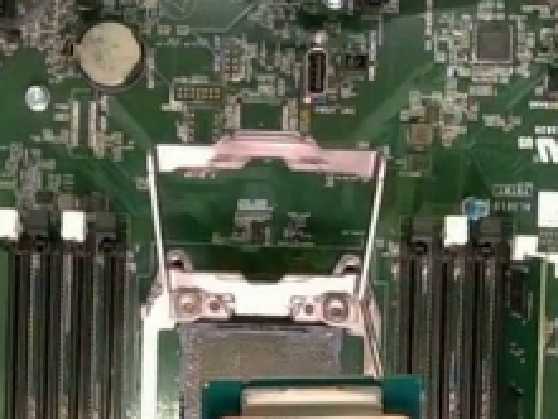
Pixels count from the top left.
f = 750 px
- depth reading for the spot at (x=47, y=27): 24 cm
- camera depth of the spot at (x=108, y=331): 24 cm
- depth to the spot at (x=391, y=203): 24 cm
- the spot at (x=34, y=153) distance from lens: 24 cm
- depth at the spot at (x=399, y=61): 24 cm
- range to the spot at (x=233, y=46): 24 cm
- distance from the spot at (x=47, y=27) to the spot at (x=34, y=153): 4 cm
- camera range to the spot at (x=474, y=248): 23 cm
